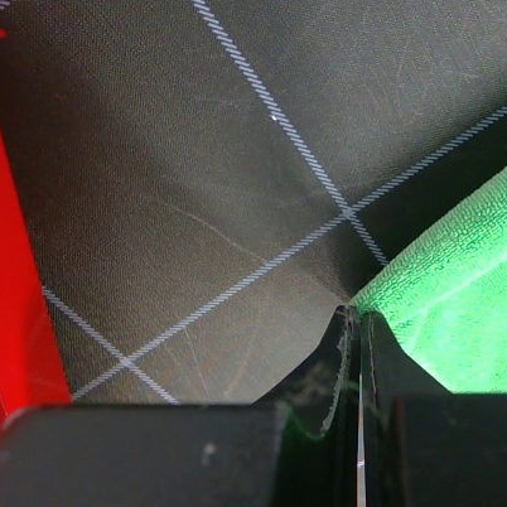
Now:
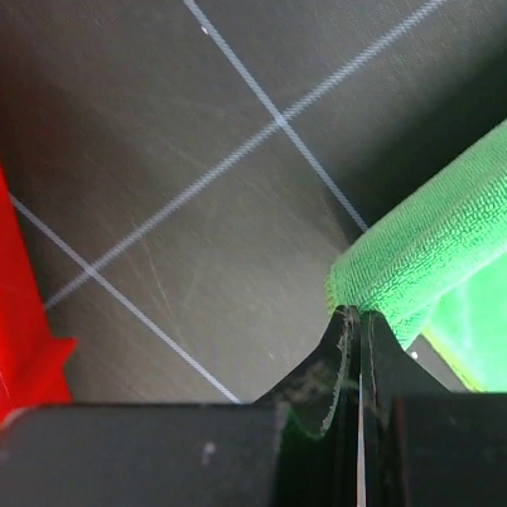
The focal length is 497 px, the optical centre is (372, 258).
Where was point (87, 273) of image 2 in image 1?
[122, 364]
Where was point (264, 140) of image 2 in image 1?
[328, 233]
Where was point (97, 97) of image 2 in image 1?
[147, 186]
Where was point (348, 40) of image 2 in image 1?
[430, 133]
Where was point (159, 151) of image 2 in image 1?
[212, 243]
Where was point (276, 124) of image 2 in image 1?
[344, 217]
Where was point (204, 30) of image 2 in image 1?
[274, 119]
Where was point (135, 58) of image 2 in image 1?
[193, 146]
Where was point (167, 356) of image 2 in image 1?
hidden
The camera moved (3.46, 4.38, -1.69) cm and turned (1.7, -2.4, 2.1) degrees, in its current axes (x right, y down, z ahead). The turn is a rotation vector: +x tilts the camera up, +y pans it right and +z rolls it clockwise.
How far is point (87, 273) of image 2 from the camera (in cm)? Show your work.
Same point in image 1: (122, 364)
Lens distortion: small
With the camera's turn undone = (122, 364) rotated by (-1.7, 2.4, -2.1) degrees = (150, 386)
Parallax in y = 386 - 273 = 113 px
Pixels from centre = 386 - 258 = 128 px
Depth = (focal length × move down - pixels from centre × move ahead) / parallax = (497 × 4.38 - 128 × (-1.69)) / 113 = (2176.86 - (-216.32)) / 113 = 2393.18 / 113 = 21.2 cm
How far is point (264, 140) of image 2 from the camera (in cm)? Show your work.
Same point in image 1: (328, 233)
Lens distortion: small
With the camera's turn undone = (328, 233) rotated by (-1.7, 2.4, -2.1) degrees = (348, 249)
Parallax in y = 249 - 140 = 109 px
Pixels from centre = 249 - 258 = -9 px
Depth = (focal length × move down - pixels from centre × move ahead) / parallax = (497 × 4.38 - (-9) × (-1.69)) / 109 = (2176.86 - 15.21) / 109 = 2161.65 / 109 = 19.8 cm
